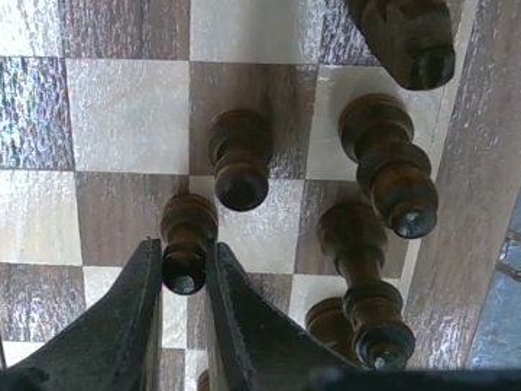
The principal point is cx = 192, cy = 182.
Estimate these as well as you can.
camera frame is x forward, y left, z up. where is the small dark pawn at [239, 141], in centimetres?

(14.7, -1.1, 1.0)

